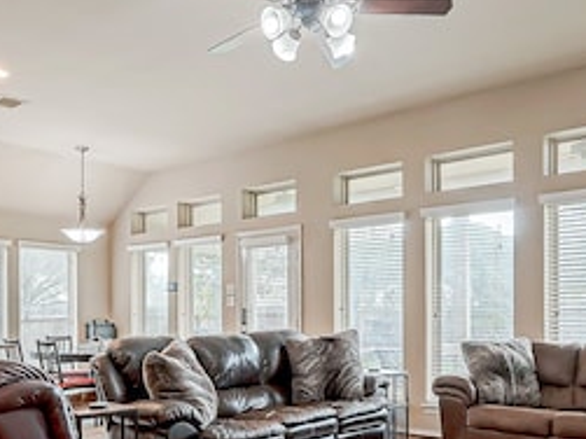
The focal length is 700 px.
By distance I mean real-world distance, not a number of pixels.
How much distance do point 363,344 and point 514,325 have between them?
4.97ft

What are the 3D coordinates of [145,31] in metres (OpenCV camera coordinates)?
(-1.05, -1.31, 4.85)

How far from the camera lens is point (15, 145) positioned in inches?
308

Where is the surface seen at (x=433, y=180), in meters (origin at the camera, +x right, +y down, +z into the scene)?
(1.28, -0.36, 7.08)

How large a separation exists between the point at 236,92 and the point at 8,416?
469 centimetres

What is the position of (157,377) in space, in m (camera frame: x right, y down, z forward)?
(-0.88, 1.01, 4.38)

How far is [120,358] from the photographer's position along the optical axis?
4572mm

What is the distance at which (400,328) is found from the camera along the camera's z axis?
716 cm

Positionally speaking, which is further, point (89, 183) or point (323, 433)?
point (89, 183)

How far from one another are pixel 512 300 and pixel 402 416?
4.64ft

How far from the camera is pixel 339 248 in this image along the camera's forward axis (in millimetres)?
7668

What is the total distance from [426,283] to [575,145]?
5.65 feet

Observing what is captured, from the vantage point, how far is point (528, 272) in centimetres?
648

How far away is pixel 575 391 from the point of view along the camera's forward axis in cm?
577

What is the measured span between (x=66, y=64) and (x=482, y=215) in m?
3.95

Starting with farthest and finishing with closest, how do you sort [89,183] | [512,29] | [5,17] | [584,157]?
[89,183], [584,157], [512,29], [5,17]

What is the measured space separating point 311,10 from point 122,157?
224 inches

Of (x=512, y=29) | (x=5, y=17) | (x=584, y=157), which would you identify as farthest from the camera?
(x=584, y=157)

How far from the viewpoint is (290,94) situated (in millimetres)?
6522

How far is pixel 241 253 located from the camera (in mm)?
8430

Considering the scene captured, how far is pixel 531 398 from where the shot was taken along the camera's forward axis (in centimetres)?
579

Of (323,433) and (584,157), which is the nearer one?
(323,433)
